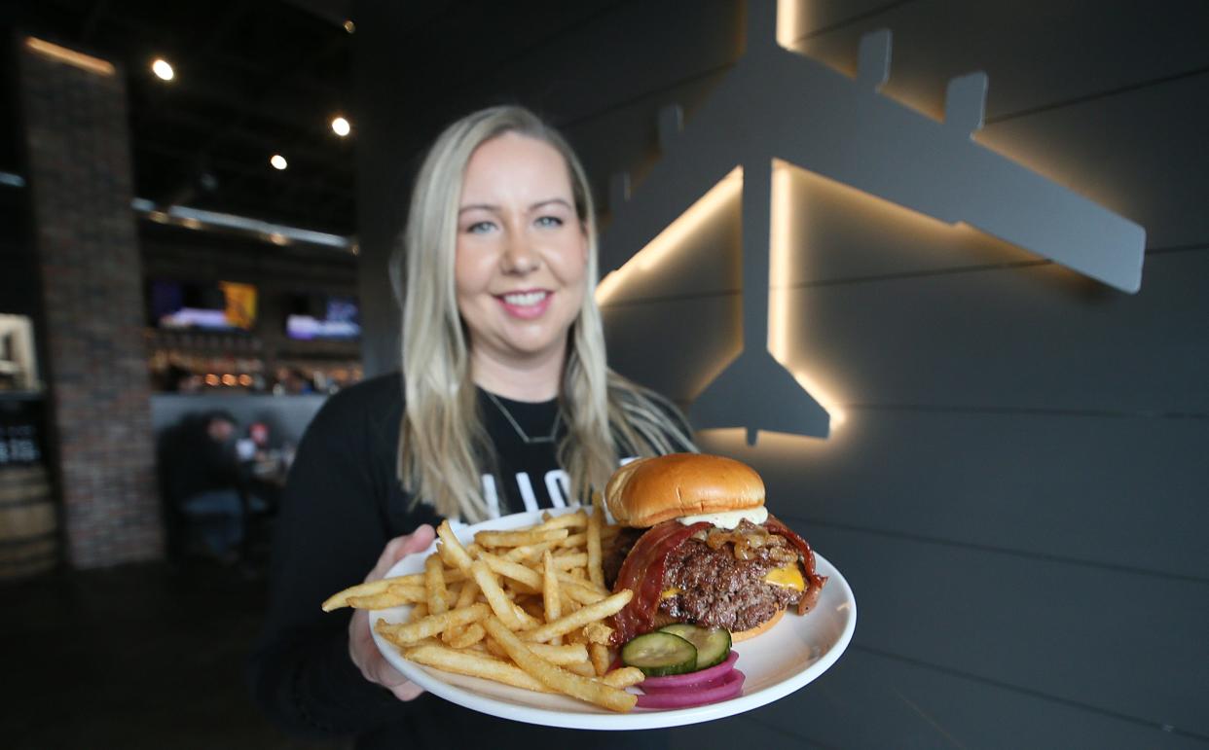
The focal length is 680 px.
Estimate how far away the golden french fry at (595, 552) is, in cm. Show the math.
Edge pixels: (594, 505), (596, 586)
True size ≈ 6.2 cm
Size in pixels = √((596 − 594)² + (586 − 505)²) = 81 px
Depth = focal length × true size ÷ size in pixels = 680 × 6.2 ÷ 81 = 52.0 cm
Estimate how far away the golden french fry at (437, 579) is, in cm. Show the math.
Edge pixels: (432, 553), (438, 614)
True size ≈ 4.1 cm
Size in pixels = √((438 − 432)² + (614 − 553)²) = 61 px
Depth = focal length × true size ÷ size in pixels = 680 × 4.1 ÷ 61 = 45.7 cm
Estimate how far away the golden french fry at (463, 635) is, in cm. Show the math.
Edge pixels: (442, 642), (484, 630)
True size ≈ 2.8 cm
Size in pixels = √((484 − 442)² + (642 − 630)²) = 44 px
Depth = focal length × true size ÷ size in pixels = 680 × 2.8 ÷ 44 = 43.3 cm
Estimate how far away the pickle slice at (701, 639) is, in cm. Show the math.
Edge pixels: (657, 631), (732, 640)
True size ≈ 4.7 cm
Size in pixels = √((732 − 657)² + (640 − 631)²) = 76 px
Depth = focal length × true size ÷ size in pixels = 680 × 4.7 ÷ 76 = 42.1 cm
